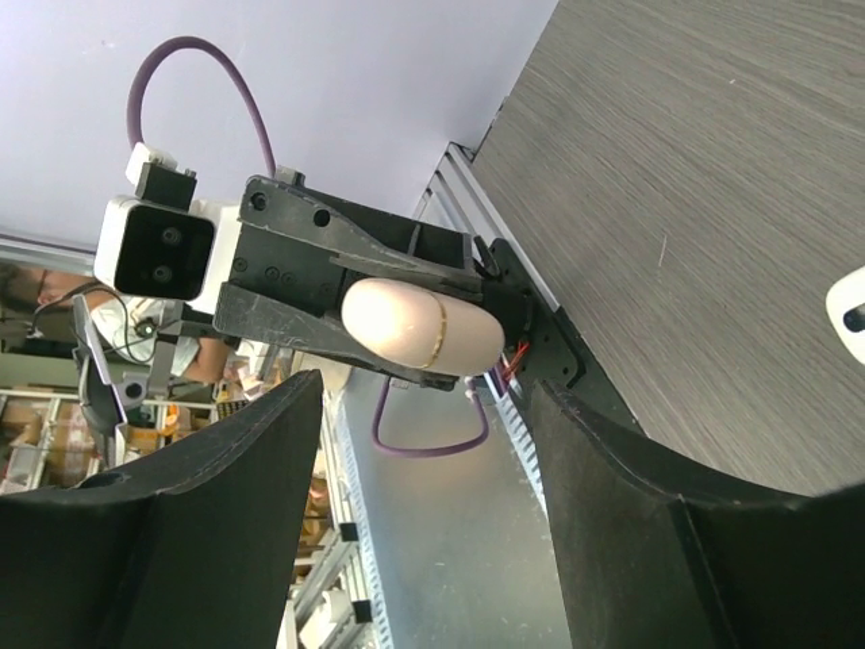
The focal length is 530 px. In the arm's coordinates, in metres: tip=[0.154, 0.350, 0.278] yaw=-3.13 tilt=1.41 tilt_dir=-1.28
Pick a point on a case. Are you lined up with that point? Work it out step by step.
Case: at (419, 329)
Where the gripper would land if lowered straight down: (857, 455)
Offset right in the picture ~ 0.004 m
Offset up in the picture ~ 0.016 m
Picture right, in the arm's axes = (cos(yaw), sin(yaw)) = (cos(-3.13), sin(-3.13)) = (-1.000, -0.012)
Picture up, in the arm's axes = (-sin(yaw), cos(yaw)) = (0.012, -1.000)
Move = offset right * picture right + offset up * picture up = 0.004 * (-1.000, -0.012) + 0.016 * (0.012, -1.000) = (-0.004, -0.016) m
New position = tip + move = (0.154, 0.350) + (-0.004, -0.016) = (0.150, 0.334) m
Length of the move = sqrt((-0.004)**2 + (-0.016)**2) = 0.016 m
Lined up (within 0.02 m)? 0.016 < 0.02, so yes
